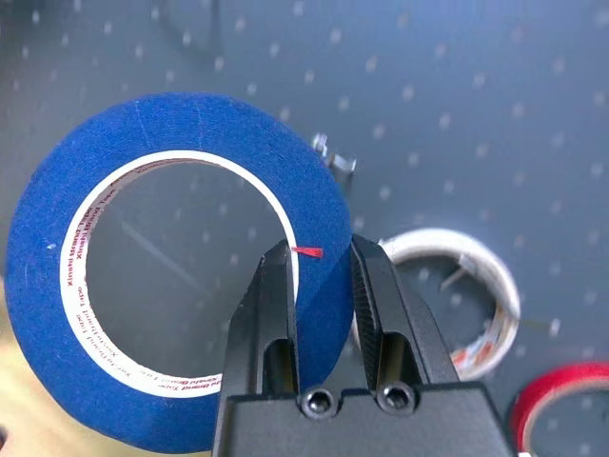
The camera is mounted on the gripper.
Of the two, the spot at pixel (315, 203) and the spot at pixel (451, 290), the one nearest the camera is the spot at pixel (315, 203).
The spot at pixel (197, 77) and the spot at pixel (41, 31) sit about 13cm from each other.
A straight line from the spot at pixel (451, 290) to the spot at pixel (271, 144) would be 19cm long.
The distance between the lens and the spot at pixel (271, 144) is 11cm.
